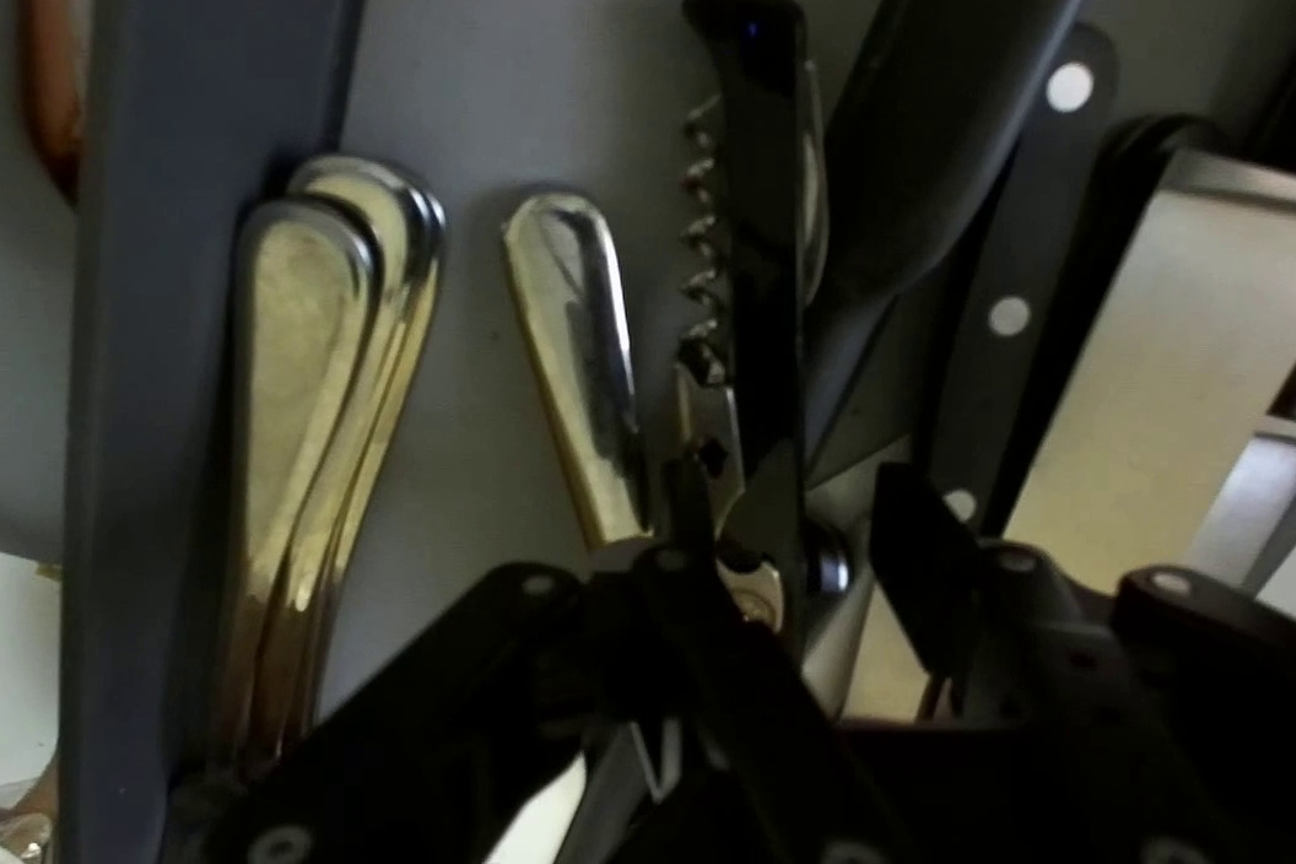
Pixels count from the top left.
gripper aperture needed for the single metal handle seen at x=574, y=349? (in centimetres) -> 1.8
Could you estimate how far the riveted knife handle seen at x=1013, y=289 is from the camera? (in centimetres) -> 16.1
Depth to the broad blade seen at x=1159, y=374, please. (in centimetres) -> 16.2
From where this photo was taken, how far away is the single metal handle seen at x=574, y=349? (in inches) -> 6.7
